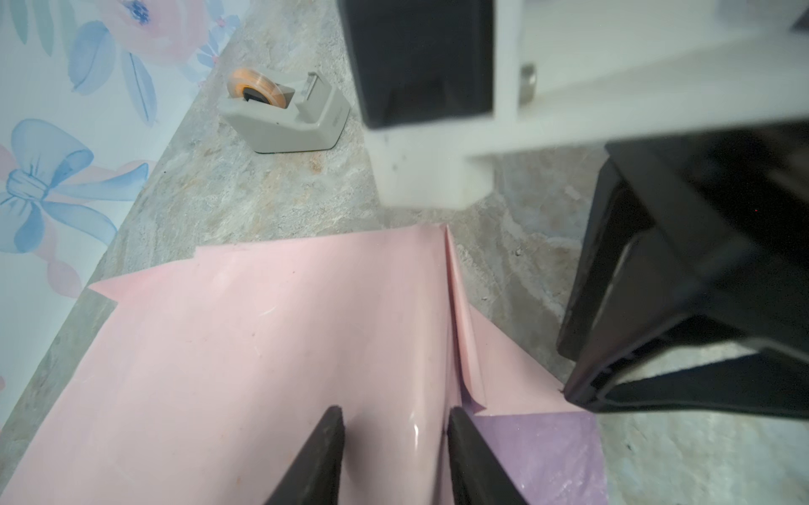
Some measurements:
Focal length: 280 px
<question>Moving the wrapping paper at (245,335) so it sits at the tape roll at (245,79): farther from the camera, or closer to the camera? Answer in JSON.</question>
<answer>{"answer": "farther"}</answer>
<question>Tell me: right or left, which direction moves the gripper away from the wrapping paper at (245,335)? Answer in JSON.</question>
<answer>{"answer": "right"}</answer>
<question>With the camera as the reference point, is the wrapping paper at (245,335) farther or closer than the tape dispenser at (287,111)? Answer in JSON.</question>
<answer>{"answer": "closer"}</answer>
